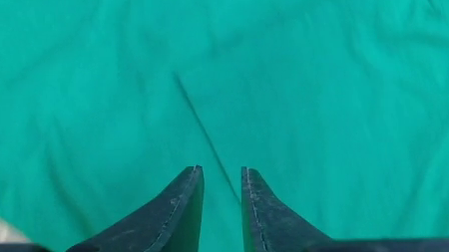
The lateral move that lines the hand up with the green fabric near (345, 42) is 7.4 cm to the right.
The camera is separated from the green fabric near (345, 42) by 24.1 cm.
